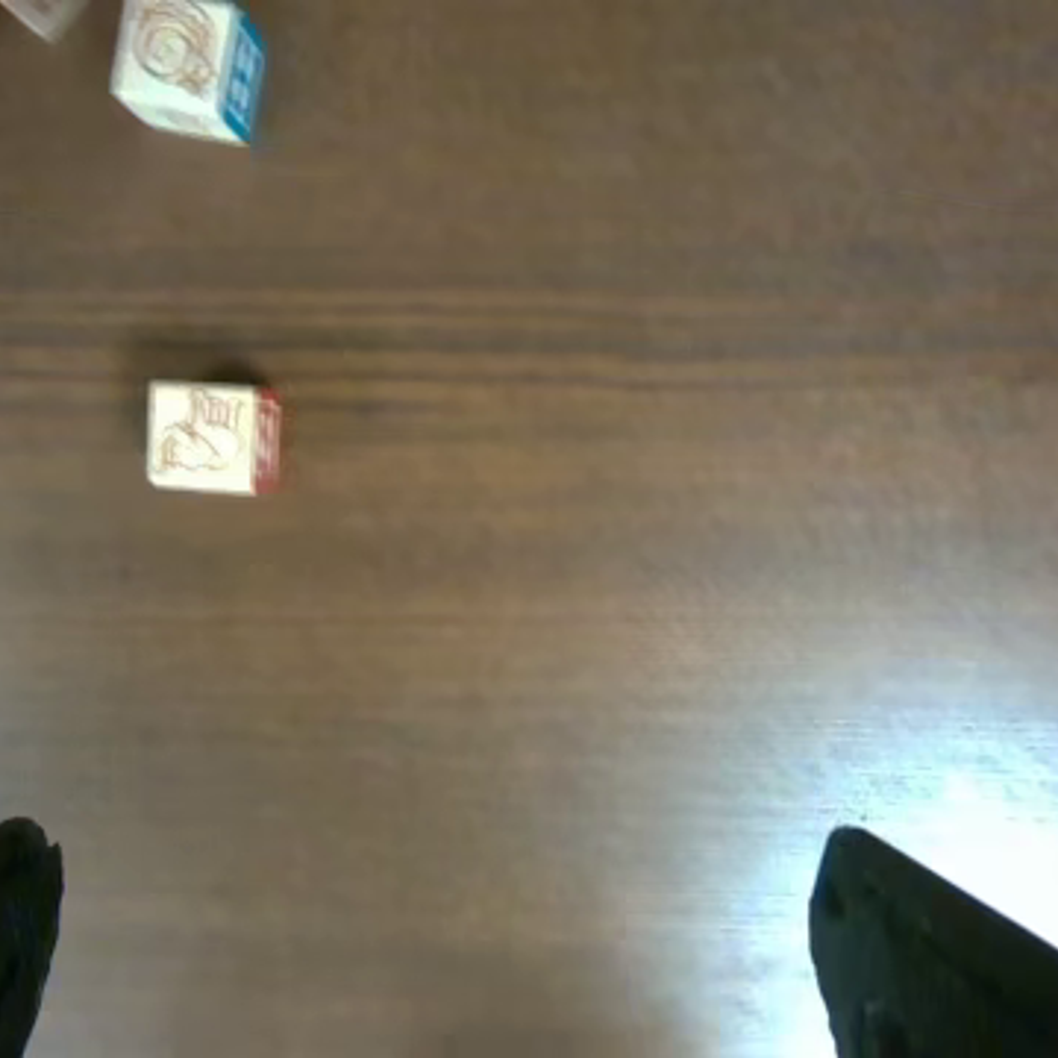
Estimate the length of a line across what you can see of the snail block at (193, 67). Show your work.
Actual size ≈ 4.1 cm
Edge pixels: (119, 55), (261, 78)
Apparent size = √((261 - 119)² + (78 - 55)²) = 144 px
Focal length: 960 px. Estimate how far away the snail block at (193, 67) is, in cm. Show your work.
Distance = focal length · actual size / apparent size = 960 · 4.1 / 144 = 27.3 cm
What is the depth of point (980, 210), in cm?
28.1
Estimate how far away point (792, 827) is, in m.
0.30
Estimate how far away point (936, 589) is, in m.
0.29
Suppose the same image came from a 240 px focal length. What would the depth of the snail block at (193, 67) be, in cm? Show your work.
Distance = focal length · actual size / apparent size = 240 · 4.1 / 144 = 6.8 cm
